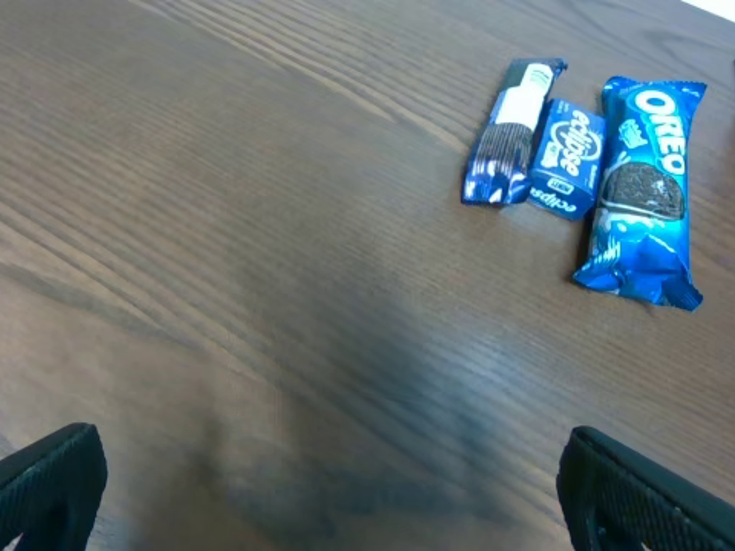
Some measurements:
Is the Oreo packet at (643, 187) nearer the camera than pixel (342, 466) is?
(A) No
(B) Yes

(A)

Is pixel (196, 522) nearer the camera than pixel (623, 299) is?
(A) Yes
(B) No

(A)

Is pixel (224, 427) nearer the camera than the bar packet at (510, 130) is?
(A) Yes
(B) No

(A)

